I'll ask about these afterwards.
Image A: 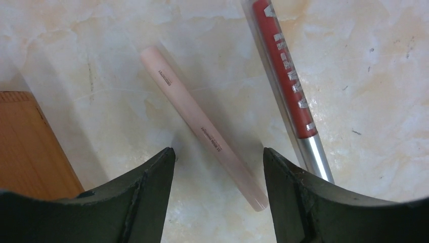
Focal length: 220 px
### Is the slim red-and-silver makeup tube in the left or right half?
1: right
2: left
1

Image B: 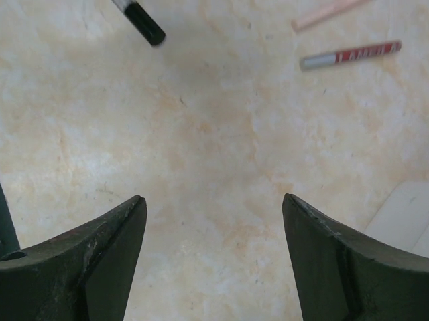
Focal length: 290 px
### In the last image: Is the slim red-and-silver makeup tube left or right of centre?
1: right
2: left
1

